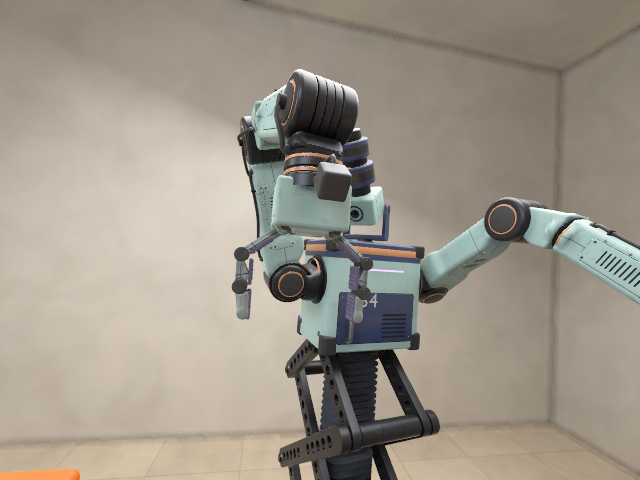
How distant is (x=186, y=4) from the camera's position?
1.828 metres

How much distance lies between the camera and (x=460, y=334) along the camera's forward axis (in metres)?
2.090

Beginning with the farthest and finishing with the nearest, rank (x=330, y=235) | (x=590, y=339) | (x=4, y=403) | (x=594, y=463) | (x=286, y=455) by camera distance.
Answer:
(x=590, y=339), (x=594, y=463), (x=4, y=403), (x=286, y=455), (x=330, y=235)

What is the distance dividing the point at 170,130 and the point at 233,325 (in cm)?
128.1

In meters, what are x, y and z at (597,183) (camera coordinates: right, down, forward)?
(1.965, -0.400, 2.022)

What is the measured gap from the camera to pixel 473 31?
79.01 inches

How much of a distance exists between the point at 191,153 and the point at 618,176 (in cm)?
280.2

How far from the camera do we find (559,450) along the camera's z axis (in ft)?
6.118

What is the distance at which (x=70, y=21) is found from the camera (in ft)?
5.579

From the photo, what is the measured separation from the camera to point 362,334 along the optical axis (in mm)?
704

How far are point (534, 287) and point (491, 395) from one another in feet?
2.905

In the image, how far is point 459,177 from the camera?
2.142 meters

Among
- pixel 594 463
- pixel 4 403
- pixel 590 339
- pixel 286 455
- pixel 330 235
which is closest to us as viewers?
pixel 330 235

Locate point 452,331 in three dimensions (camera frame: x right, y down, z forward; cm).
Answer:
(96.5, 66.6, 207.9)

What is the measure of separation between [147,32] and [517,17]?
7.792ft

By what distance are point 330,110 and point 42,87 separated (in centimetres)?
225.4

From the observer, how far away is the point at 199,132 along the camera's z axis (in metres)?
1.810

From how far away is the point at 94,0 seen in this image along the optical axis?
1729 mm

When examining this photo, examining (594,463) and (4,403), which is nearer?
(4,403)

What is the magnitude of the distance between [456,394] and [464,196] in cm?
144.9

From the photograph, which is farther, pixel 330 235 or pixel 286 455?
pixel 286 455

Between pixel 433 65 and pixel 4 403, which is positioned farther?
pixel 433 65

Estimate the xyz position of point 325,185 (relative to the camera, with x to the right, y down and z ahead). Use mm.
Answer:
(4, -42, 218)
